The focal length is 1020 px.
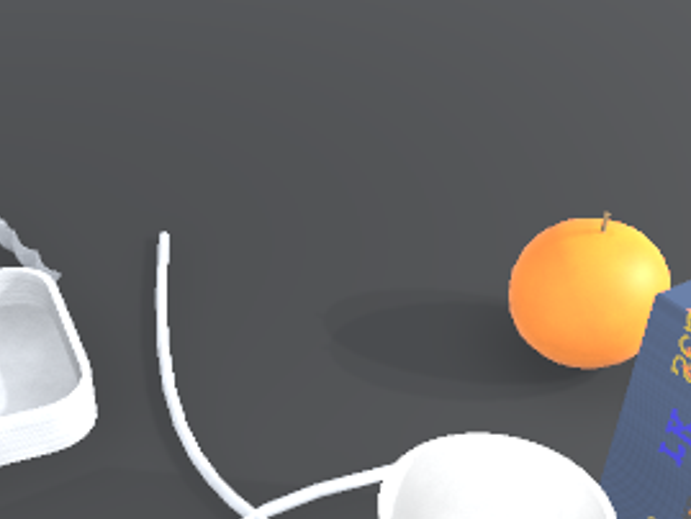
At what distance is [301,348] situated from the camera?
554mm

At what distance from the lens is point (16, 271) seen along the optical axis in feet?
1.833

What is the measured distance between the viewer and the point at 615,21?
3.220ft

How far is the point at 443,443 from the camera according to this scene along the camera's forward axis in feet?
1.106

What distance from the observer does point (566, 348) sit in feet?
1.706

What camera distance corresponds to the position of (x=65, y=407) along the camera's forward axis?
466 mm

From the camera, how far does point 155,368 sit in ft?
1.747
